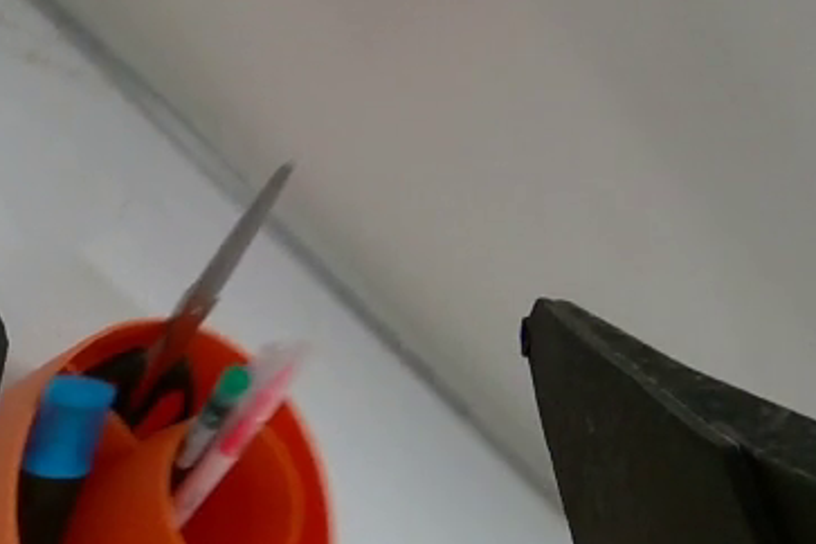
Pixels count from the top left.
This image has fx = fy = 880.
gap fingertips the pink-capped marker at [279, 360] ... 151 millimetres
